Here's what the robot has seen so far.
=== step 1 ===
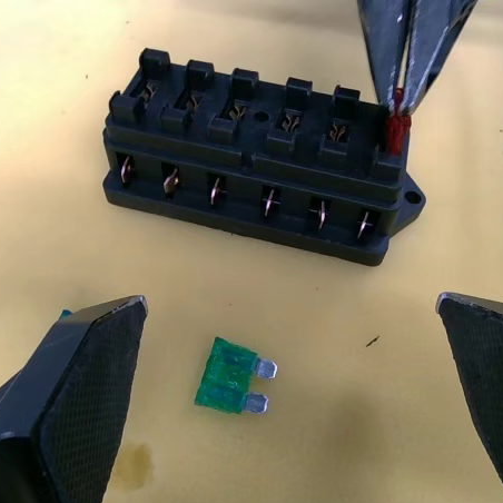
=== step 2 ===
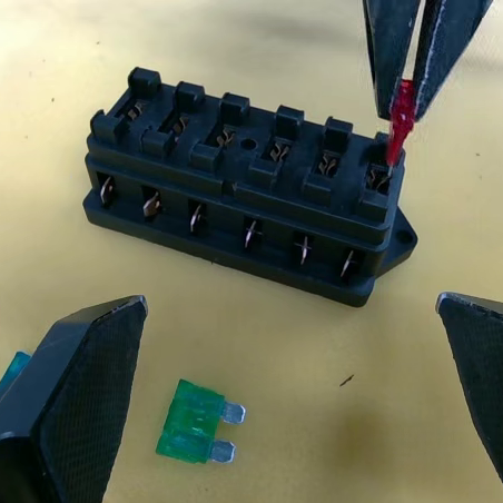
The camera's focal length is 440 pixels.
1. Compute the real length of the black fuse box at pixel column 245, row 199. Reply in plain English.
Somewhere around 10.5 cm.
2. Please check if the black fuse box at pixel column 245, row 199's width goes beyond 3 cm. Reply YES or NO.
YES
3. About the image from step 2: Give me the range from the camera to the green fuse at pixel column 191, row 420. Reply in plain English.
I'd say 10.6 cm.
